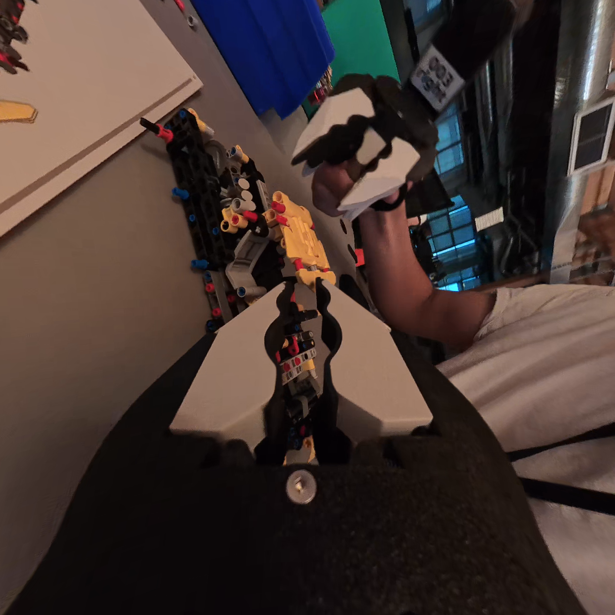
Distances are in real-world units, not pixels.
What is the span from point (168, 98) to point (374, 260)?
29.8 centimetres

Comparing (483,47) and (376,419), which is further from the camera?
(483,47)

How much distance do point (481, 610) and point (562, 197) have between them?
493.9 centimetres

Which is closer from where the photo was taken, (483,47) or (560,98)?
(483,47)

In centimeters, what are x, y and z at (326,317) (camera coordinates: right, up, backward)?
(0.8, -0.4, -10.6)

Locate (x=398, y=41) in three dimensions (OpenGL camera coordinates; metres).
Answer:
(1.695, 4.943, -4.801)

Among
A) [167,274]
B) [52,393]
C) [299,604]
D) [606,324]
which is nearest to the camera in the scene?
[299,604]

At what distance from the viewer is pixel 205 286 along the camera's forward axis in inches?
6.61

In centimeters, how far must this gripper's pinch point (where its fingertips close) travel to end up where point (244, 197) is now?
7.6

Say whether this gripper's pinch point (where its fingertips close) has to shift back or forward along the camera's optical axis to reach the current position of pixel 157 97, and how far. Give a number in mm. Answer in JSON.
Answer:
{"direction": "forward", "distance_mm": 27}

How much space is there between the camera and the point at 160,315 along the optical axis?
137mm

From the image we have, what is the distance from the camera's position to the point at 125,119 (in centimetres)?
15.1

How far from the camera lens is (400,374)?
78 mm

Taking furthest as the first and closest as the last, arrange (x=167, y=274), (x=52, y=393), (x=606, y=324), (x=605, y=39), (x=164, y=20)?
(x=605, y=39) > (x=606, y=324) > (x=164, y=20) > (x=167, y=274) > (x=52, y=393)

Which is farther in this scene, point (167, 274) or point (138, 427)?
point (167, 274)

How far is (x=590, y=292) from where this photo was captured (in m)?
0.334

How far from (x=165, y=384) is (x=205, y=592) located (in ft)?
0.161

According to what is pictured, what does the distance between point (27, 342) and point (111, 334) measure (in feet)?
0.087

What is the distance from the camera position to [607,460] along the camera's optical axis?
0.711 ft

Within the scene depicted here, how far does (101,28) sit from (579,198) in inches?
195.89

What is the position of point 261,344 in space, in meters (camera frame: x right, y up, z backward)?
(-0.016, -0.013, -0.089)

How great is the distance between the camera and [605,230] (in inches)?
142.81

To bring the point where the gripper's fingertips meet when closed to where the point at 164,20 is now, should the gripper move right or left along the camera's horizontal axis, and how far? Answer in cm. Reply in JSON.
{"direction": "left", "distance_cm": 11.9}

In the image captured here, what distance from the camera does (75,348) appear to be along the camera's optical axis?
0.102m

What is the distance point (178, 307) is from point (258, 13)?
1.039ft

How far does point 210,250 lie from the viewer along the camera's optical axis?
0.553 ft

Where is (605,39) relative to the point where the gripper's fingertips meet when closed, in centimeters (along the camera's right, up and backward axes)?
(263.3, 235.0, -212.7)
